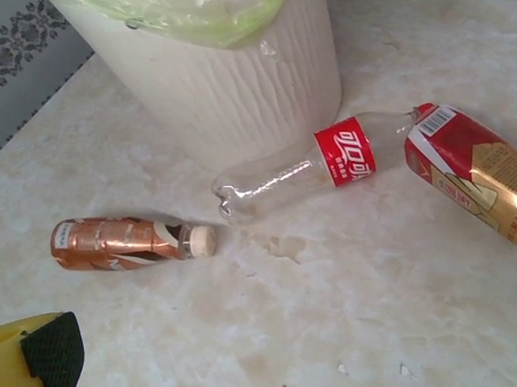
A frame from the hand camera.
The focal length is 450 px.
<question>how wide the brown bottle is?
(A) 2.6 cm
(B) 3.7 cm
(C) 5.1 cm</question>
<answer>C</answer>
<question>Grasp planning: width of the red label @ (344,147)?
(A) 8.2 cm
(B) 4.5 cm</question>
<answer>B</answer>
<question>How long is the brown bottle?
(A) 67.7 cm
(B) 16.7 cm
(C) 33.6 cm
(D) 136.1 cm</question>
<answer>B</answer>
<question>Compute the norm of the vector from the brown bottle @ (97,242) to the red label @ (344,147).
(A) 26.5 cm
(B) 47.2 cm
(C) 14.8 cm</question>
<answer>A</answer>
<question>Depth to the brown bottle, please.
(A) 12.6 cm
(B) 6.6 cm
(C) 45.2 cm
(D) 23.8 cm</question>
<answer>C</answer>
